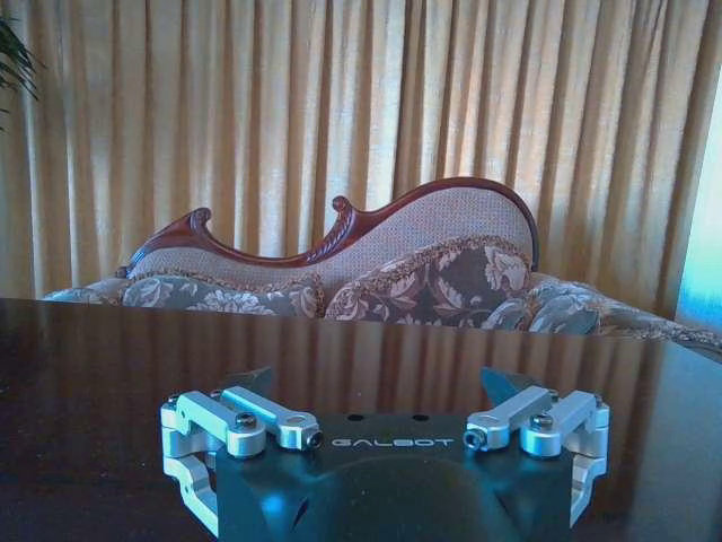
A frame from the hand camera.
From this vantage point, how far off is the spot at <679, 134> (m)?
Estimated at 2.23 m.
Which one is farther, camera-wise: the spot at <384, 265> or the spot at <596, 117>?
Looks like the spot at <596, 117>.
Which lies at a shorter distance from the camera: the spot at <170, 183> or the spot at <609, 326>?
The spot at <609, 326> is in front.
